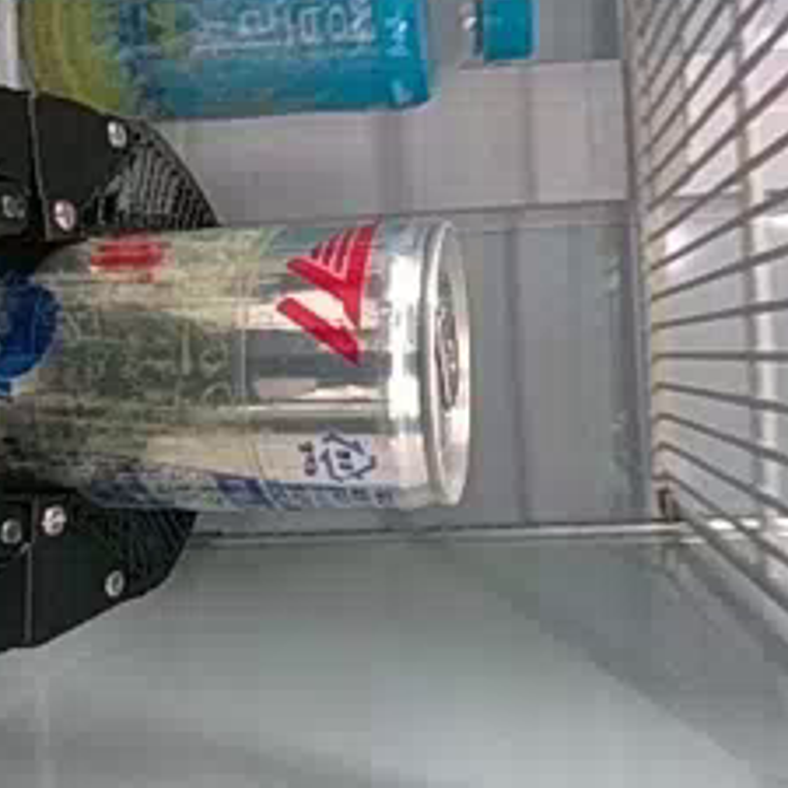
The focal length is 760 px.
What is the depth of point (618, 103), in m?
0.446
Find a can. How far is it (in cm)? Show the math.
Position in the image: (211, 369)
Edge pixels: (140, 235), (147, 505)
Apparent size = sqrt((147 - 140)^2 + (505 - 235)^2) = 270 px
Physical size: about 5.0 cm
Distance from the camera = focal length * physical size / apparent size = 760 * 5.0 / 270 = 14.1 cm
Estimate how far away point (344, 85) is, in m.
0.306
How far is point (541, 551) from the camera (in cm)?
39.3
